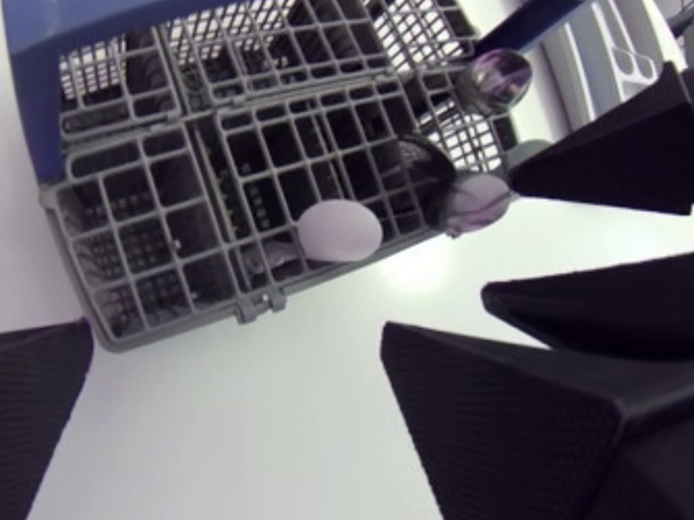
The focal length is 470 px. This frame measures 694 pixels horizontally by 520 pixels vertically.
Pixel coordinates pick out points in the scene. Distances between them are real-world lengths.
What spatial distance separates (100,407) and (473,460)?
24.0 cm

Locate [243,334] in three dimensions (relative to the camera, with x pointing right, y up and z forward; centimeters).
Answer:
(-6.2, -4.7, 28.2)

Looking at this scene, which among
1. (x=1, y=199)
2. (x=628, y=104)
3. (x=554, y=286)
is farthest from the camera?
(x=1, y=199)

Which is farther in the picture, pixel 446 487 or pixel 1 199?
pixel 1 199

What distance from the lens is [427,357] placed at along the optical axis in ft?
0.30

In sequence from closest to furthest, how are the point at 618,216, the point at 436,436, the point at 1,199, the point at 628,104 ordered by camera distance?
1. the point at 436,436
2. the point at 628,104
3. the point at 1,199
4. the point at 618,216

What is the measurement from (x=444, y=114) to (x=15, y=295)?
0.26m

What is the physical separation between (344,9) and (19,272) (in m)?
0.23

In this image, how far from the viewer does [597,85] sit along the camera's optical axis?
45.8 centimetres

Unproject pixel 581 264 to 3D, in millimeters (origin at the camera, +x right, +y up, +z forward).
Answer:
(236, -9, 429)

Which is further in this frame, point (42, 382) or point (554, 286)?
point (554, 286)

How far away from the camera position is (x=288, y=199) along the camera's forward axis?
182 millimetres

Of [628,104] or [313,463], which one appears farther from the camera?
[313,463]

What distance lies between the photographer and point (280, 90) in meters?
0.17

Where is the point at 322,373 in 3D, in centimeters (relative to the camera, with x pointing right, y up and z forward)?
(-1.4, -7.5, 30.2)

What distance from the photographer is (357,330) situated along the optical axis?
31.6 cm

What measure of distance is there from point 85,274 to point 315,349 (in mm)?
182

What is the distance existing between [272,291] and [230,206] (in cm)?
3.6

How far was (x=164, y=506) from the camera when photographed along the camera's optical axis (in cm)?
25.1

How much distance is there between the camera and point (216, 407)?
0.889ft

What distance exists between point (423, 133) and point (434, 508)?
28.6 centimetres

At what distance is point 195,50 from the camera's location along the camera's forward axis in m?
0.16

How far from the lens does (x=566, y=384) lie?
0.182 ft
